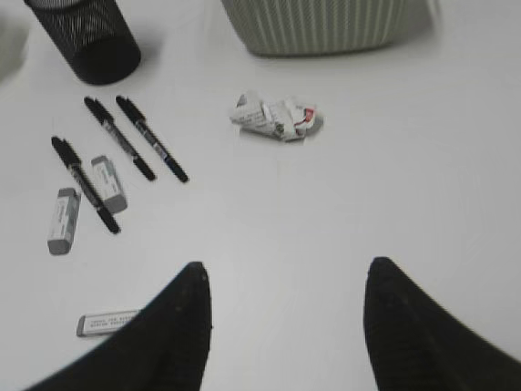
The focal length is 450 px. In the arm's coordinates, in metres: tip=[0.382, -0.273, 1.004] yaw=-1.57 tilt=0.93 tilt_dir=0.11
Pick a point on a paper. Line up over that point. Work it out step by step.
Paper: at (273, 117)
Spot straight below the gripper: (330, 385)
Offset right in the picture ≈ -0.039 m
Offset up in the picture ≈ 0.228 m
Picture right, in the arm's axes = (cos(yaw), sin(yaw)) = (cos(-1.57), sin(-1.57)) = (0.001, -1.000)
Picture up, in the arm's axes = (-sin(yaw), cos(yaw)) = (1.000, 0.001)
Move = offset right · picture right + offset up · picture up = -0.039 · (0.001, -1.000) + 0.228 · (1.000, 0.001) = (0.228, 0.039) m
Target = tip + move = (0.382, -0.273) + (0.228, 0.039) = (0.610, -0.234) m
Distance to move = √(0.228² + 0.039²) = 0.231 m
Lined up to begin with (within 0.02 m)? 0.231 ≥ 0.02, so no
